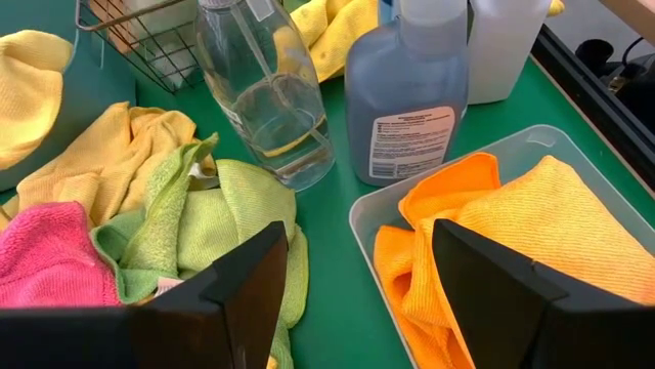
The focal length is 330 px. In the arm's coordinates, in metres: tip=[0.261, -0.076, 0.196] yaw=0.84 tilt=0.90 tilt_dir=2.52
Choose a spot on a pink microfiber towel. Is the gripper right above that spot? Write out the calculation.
Pink microfiber towel: at (55, 273)
Spot straight below the gripper: (371, 323)
Offset right in the picture ≈ -0.231 m
Offset up in the picture ≈ 0.028 m
Picture right, in the arm's axes = (cos(yaw), sin(yaw)) = (cos(0.84), sin(0.84)) = (0.667, 0.745)
Picture up, in the arm's axes = (-sin(yaw), cos(yaw)) = (-0.745, 0.667)
Move = offset right × picture right + offset up × picture up = -0.231 × (0.667, 0.745) + 0.028 × (-0.745, 0.667) = (-0.175, -0.153) m
New position = tip + move = (0.261, -0.076) + (-0.175, -0.153) = (0.086, -0.229) m
Length of the move = √((-0.175)² + (-0.153)²) = 0.232 m
Lined up (within 0.02 m)? 0.232 ≥ 0.02, so no
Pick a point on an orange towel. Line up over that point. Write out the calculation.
Orange towel: at (539, 214)
Spot straight below the gripper: (371, 323)
Offset right in the picture ≈ 0.110 m
Offset up in the picture ≈ 0.047 m
Picture right, in the arm's axes = (cos(yaw), sin(yaw)) = (cos(0.84), sin(0.84)) = (0.667, 0.745)
Picture up, in the arm's axes = (-sin(yaw), cos(yaw)) = (-0.745, 0.667)
Move = offset right × picture right + offset up × picture up = 0.110 × (0.667, 0.745) + 0.047 × (-0.745, 0.667) = (0.038, 0.113) m
New position = tip + move = (0.261, -0.076) + (0.038, 0.113) = (0.299, 0.037) m
Length of the move = √(0.038² + 0.113²) = 0.119 m
Lined up before the move (within 0.02 m)? 0.119 ≥ 0.02, so no
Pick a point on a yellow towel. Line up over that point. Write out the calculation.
Yellow towel: at (35, 52)
Spot straight below the gripper: (371, 323)
Offset right in the picture ≈ -0.266 m
Offset up in the picture ≈ 0.198 m
Picture right, in the arm's axes = (cos(yaw), sin(yaw)) = (cos(0.84), sin(0.84)) = (0.667, 0.745)
Picture up, in the arm's axes = (-sin(yaw), cos(yaw)) = (-0.745, 0.667)
Move = offset right × picture right + offset up × picture up = -0.266 × (0.667, 0.745) + 0.198 × (-0.745, 0.667) = (-0.325, -0.066) m
New position = tip + move = (0.261, -0.076) + (-0.325, -0.066) = (-0.064, -0.142) m
Length of the move = √((-0.325)² + (-0.066)²) = 0.332 m
Lined up before the move (within 0.02 m)? 0.332 ≥ 0.02, so no
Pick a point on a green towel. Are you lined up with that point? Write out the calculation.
Green towel: at (165, 241)
Spot straight below the gripper: (371, 323)
Offset right in the picture ≈ -0.167 m
Offset up in the picture ≈ 0.059 m
Picture right, in the arm's axes = (cos(yaw), sin(yaw)) = (cos(0.84), sin(0.84)) = (0.667, 0.745)
Picture up, in the arm's axes = (-sin(yaw), cos(yaw)) = (-0.745, 0.667)
Move = offset right × picture right + offset up × picture up = -0.167 × (0.667, 0.745) + 0.059 × (-0.745, 0.667) = (-0.155, -0.085) m
New position = tip + move = (0.261, -0.076) + (-0.155, -0.085) = (0.106, -0.161) m
Length of the move = √((-0.155)² + (-0.085)²) = 0.177 m
Lined up (within 0.02 m)? 0.177 ≥ 0.02, so no
